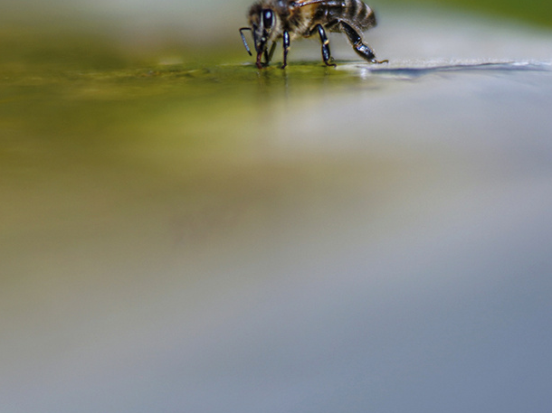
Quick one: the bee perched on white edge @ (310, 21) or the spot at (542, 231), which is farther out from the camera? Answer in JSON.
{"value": "bee perched on white edge @ (310, 21)"}
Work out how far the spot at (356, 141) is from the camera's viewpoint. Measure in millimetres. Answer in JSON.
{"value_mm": 118}
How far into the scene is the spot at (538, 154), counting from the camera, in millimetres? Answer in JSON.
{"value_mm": 117}
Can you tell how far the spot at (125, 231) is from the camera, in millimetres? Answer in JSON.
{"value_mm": 107}
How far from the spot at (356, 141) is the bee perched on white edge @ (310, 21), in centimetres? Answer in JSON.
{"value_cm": 2.0}
